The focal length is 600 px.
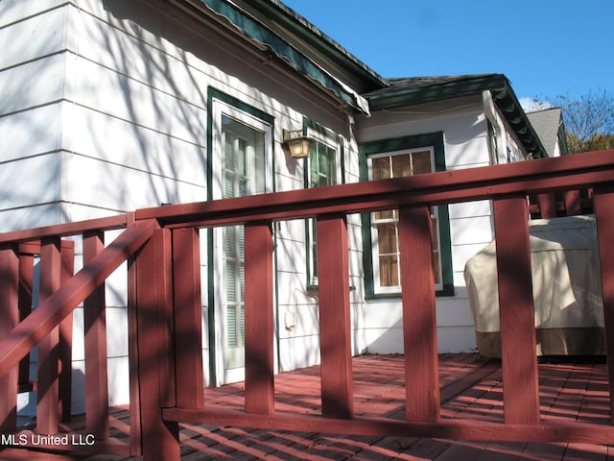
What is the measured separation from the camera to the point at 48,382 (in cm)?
220

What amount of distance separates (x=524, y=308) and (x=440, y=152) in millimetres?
5242

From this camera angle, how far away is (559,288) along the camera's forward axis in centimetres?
473

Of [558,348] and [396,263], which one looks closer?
[558,348]

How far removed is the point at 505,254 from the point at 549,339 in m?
3.80

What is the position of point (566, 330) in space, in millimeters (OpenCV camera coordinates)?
(2037, 787, 4738)

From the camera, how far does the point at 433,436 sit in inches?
55.7

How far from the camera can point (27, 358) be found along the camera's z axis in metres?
2.86

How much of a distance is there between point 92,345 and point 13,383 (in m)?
0.48

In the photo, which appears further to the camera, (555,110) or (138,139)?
(555,110)

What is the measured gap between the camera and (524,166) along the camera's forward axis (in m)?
1.36

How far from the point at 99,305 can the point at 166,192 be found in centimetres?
199

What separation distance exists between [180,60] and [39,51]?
1.02 meters

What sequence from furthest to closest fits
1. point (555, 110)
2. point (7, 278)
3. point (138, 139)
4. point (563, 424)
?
point (555, 110), point (138, 139), point (7, 278), point (563, 424)

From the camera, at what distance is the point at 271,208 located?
5.57ft

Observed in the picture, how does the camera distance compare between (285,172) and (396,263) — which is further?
(396,263)

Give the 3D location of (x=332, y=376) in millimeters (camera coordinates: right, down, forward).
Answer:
(66, 379, 1562)

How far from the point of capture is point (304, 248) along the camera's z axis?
18.1ft

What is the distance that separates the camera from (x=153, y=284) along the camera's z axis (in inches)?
72.6

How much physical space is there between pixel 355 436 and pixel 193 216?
1264 millimetres

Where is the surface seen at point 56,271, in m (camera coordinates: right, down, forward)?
(-0.91, 0.15, 2.20)

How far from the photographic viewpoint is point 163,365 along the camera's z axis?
1.79 meters

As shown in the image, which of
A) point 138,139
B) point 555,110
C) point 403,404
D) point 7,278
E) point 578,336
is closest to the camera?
point 7,278
